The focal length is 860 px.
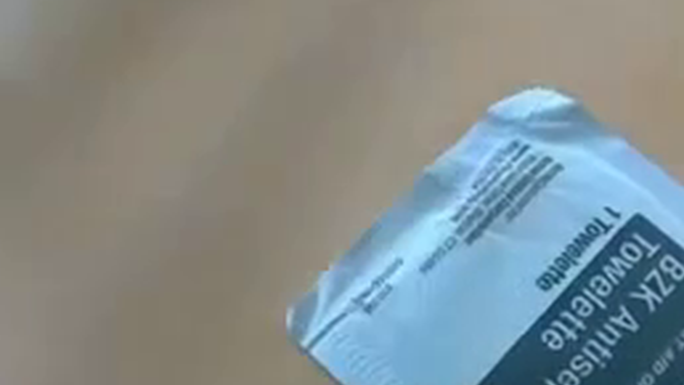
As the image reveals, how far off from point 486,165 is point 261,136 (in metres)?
0.032

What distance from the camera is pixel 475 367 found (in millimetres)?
106

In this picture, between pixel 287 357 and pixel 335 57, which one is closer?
pixel 287 357

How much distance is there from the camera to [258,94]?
0.131 metres

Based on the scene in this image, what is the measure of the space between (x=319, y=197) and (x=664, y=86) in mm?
52

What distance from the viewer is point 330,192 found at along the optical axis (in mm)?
122

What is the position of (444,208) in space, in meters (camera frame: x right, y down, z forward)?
(0.014, 0.002, 0.117)

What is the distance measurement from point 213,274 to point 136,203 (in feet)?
0.050

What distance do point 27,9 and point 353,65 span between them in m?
0.048

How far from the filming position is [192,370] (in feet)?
0.368

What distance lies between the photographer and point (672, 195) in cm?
11.3

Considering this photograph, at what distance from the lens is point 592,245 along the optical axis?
11.1 cm

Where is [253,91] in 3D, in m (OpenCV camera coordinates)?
(-0.012, -0.014, 0.131)

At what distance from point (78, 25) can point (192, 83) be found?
20 mm

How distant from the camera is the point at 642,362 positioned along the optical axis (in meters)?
0.103

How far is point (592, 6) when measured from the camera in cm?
13.1

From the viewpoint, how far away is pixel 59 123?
0.132 m

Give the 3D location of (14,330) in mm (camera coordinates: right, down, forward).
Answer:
(-40, 18, 118)

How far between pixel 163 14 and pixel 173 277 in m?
0.042
